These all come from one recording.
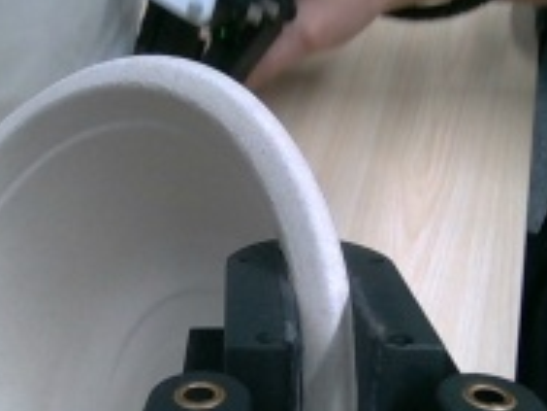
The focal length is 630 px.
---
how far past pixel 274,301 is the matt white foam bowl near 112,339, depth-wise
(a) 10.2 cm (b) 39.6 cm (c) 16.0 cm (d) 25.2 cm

(a)

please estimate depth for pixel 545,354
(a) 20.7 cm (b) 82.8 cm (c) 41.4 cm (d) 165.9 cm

(c)

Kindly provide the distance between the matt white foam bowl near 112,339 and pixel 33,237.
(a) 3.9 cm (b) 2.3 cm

(a)

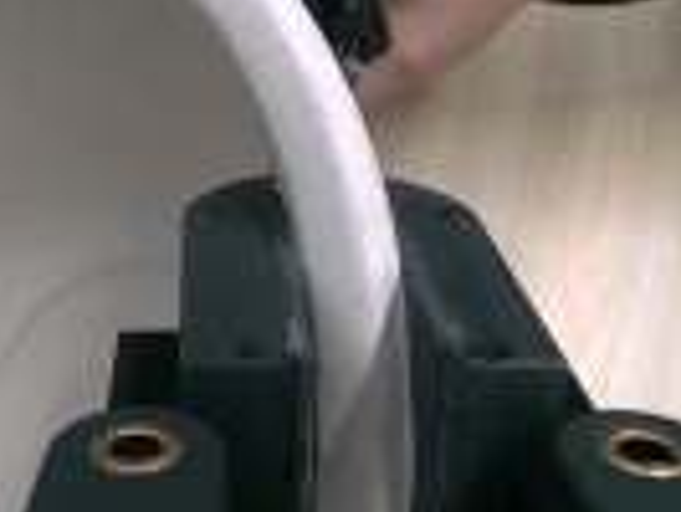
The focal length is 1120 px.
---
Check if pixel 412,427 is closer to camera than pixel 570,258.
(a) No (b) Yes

(b)

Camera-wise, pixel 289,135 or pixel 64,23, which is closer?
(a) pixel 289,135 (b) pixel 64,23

(a)

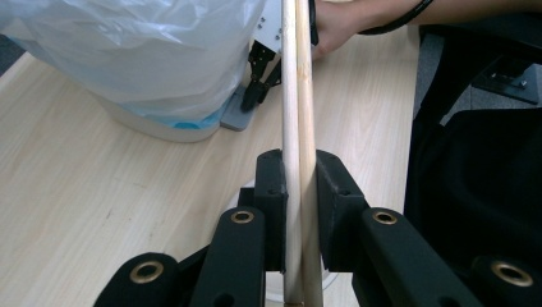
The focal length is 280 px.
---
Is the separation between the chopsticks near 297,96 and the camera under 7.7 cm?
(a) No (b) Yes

(a)

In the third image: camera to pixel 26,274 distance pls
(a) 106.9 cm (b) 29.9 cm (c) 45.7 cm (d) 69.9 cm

(b)

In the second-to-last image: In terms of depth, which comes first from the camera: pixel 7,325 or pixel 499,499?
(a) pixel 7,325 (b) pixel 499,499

(b)

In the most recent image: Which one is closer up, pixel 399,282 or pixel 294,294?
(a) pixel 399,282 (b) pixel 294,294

(a)

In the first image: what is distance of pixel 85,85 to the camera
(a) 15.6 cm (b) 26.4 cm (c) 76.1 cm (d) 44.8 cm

(a)

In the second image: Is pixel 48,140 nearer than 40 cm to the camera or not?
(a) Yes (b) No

(a)

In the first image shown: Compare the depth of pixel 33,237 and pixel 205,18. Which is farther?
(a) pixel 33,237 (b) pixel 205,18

(b)

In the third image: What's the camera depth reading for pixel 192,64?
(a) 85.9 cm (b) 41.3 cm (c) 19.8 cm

(c)

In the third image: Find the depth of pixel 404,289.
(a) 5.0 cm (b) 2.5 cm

(a)

